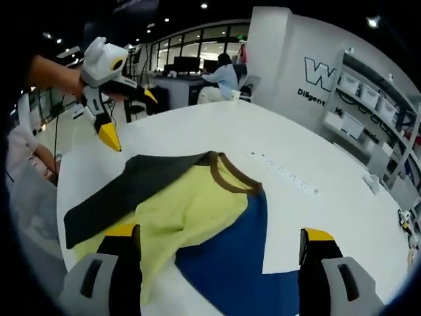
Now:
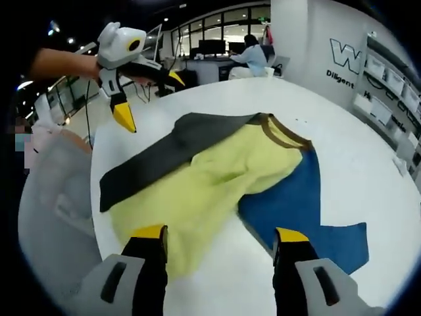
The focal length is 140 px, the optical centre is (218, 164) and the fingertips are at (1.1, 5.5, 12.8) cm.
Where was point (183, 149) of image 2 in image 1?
[131, 195]
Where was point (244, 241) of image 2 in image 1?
[182, 292]
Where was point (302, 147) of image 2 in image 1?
[250, 190]
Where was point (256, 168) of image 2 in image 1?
[195, 220]
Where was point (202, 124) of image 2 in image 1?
[149, 167]
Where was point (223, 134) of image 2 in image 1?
[170, 178]
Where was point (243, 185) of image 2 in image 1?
[176, 241]
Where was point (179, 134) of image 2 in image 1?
[129, 177]
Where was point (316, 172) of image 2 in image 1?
[263, 218]
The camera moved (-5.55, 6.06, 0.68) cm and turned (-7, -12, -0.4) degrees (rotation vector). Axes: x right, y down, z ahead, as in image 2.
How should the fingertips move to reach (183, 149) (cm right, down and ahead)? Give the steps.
Match in image 1: (131, 195)
Lens distortion: too large to triangulate
Depth by eye ≈ 26.8 cm
Right of the camera = (x - centre x) · depth / focal length = (183 - 218) · 26.8 / 140 = -6.7 cm
Down from the camera = (y - centre y) · depth / focal length = (149 - 164) · 26.8 / 140 = -2.9 cm
From the fingertips = (right, down, depth) - fingertips = (-6.7, -2.9, 26.8) - (1.1, 5.5, 12.8) = (-7.8, -8.4, 14.0) cm
Would the fingertips close on that exact spot? no
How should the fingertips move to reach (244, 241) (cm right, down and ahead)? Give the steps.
Match in image 1: (182, 292)
Lens distortion: too large to triangulate
Depth by eye ≈ 16.2 cm
Right of the camera ≈ 3.5 cm
Down from the camera ≈ 10.1 cm
From the fingertips = (right, down, depth) - fingertips = (3.5, 10.1, 16.2) - (1.1, 5.5, 12.8) = (2.4, 4.6, 3.4) cm
Would the fingertips close on that exact spot? no
